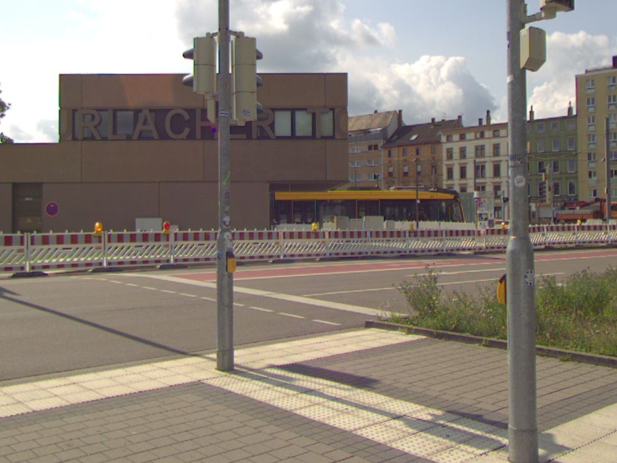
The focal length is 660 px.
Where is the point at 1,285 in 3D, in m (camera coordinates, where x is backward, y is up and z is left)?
(-12.02, -0.98, 5.79)

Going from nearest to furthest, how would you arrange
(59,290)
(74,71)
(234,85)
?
(234,85) < (59,290) < (74,71)

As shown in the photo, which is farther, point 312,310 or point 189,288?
point 189,288

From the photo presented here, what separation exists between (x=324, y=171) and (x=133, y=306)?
66.1 ft

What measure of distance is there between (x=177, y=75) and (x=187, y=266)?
1428 centimetres

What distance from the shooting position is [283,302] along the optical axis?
1071 cm

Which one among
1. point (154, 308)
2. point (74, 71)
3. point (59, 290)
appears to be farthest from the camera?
point (74, 71)

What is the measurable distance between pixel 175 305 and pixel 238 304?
38.9 inches

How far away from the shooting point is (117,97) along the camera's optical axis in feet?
93.1

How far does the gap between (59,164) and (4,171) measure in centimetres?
244

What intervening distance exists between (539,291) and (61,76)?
2456 centimetres

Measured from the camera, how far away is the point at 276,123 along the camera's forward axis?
96.2ft

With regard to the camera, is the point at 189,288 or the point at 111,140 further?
the point at 111,140

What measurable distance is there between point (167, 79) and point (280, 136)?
18.4ft

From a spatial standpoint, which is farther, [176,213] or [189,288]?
[176,213]

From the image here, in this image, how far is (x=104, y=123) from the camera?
93.0ft

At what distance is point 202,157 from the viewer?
28776 mm

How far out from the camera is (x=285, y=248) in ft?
74.5

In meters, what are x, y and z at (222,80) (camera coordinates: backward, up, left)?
(-6.29, 1.41, 0.84)

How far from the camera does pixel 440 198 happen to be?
149ft

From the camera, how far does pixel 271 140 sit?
95.2 ft

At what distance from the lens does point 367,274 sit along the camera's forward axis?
15.4 meters

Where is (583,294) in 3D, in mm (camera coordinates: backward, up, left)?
(-9227, -809, -3693)
